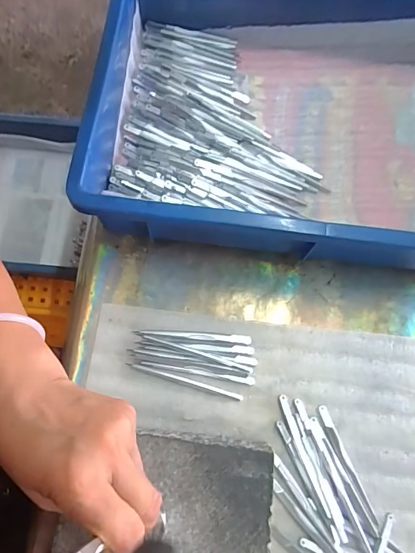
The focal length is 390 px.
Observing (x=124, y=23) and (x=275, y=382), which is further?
(x=124, y=23)

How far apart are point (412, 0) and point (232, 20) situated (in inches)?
7.18

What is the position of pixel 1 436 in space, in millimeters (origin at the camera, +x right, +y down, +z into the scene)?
(-116, 91, 199)

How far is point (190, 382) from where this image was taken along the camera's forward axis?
0.34 metres

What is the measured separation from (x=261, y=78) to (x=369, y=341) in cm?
31.5

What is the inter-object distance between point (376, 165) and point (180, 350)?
289 millimetres

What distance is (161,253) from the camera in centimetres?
39.6

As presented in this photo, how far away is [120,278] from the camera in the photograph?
381 mm

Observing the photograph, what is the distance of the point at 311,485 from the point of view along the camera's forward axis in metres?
0.31

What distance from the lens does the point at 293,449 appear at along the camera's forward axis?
0.32m

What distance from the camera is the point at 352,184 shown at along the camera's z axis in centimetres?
43.4

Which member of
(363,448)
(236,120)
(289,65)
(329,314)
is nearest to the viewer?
(363,448)

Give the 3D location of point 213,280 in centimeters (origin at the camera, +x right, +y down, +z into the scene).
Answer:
(0.4, 0.9, 38.9)

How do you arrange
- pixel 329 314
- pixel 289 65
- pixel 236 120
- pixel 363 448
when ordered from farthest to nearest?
pixel 289 65 → pixel 236 120 → pixel 329 314 → pixel 363 448

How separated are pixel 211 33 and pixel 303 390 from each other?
0.41m

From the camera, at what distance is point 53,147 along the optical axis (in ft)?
2.47

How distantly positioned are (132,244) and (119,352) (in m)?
0.11

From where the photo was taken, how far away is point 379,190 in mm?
434

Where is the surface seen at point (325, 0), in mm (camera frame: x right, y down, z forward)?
(117, -274, 450)

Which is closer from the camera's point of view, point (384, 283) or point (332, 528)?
point (332, 528)

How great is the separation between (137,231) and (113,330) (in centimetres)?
9.8

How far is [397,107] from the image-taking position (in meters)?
0.48

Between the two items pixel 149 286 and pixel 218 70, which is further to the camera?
pixel 218 70
